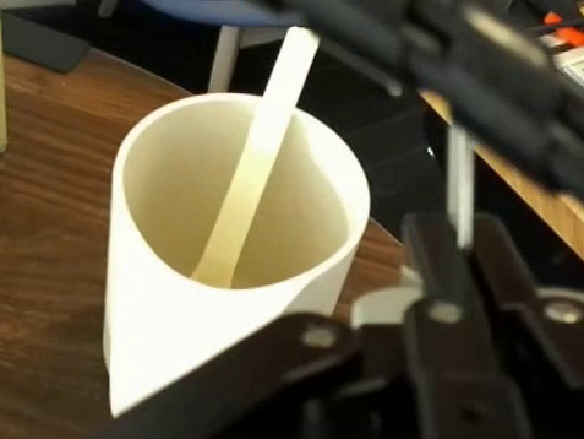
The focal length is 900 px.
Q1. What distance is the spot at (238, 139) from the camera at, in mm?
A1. It's 307 mm away.

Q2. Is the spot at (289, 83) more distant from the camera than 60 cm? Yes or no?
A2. No

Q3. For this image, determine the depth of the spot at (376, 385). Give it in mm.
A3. Somewhere near 123 mm.

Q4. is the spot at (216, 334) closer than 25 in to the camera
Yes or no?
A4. Yes

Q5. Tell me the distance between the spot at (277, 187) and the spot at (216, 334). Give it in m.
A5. I'd say 0.074 m.

